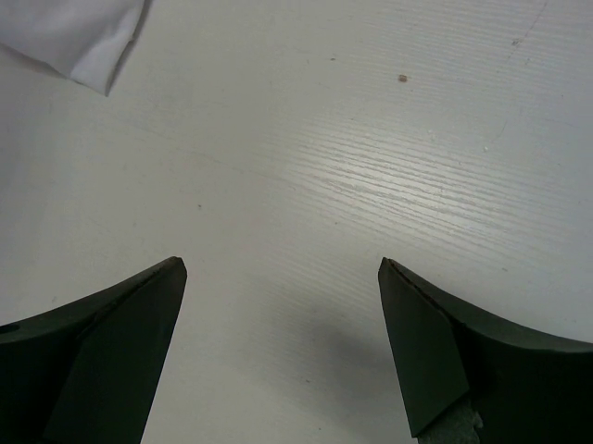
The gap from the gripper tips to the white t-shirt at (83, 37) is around 33 cm.
